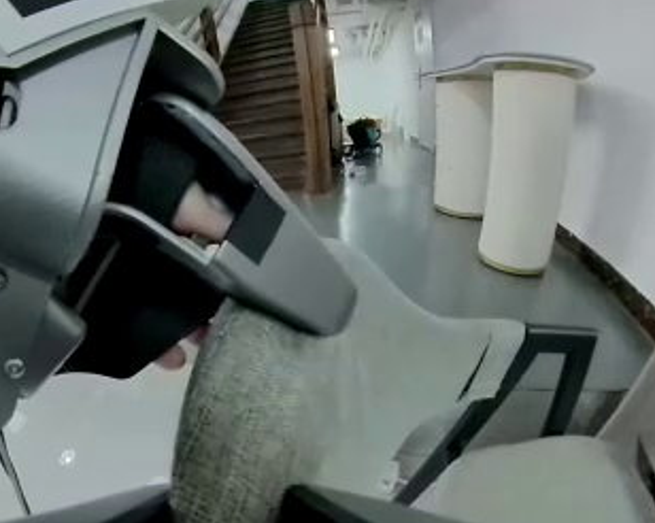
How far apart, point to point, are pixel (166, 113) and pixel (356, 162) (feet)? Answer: 12.5ft
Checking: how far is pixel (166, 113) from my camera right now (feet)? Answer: 0.3ft
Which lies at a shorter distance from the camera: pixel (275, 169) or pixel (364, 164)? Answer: pixel (275, 169)
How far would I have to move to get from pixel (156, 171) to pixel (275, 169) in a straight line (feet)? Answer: 8.8ft
